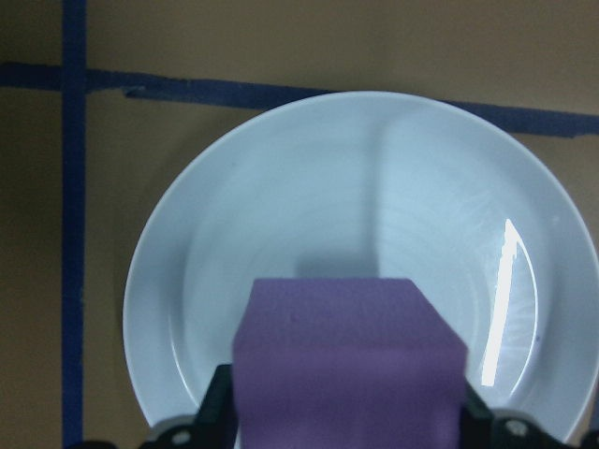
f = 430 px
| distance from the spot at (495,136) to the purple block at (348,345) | 0.106 m |
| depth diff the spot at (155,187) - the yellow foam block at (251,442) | not in the image |
